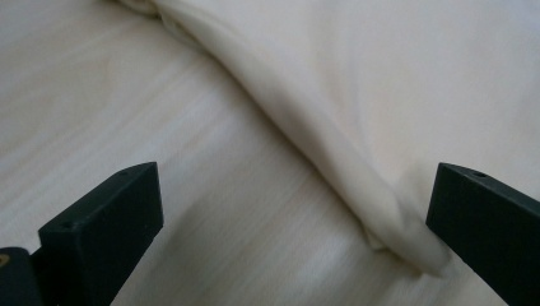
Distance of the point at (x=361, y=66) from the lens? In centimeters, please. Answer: Its depth is about 13.6 centimeters.
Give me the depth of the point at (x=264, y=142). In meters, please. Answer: 0.120 meters.
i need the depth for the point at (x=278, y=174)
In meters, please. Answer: Roughly 0.115 meters from the viewpoint.
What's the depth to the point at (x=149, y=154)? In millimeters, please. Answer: 113 millimeters.
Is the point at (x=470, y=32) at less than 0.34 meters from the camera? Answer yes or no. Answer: Yes
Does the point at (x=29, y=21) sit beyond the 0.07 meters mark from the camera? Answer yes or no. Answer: Yes
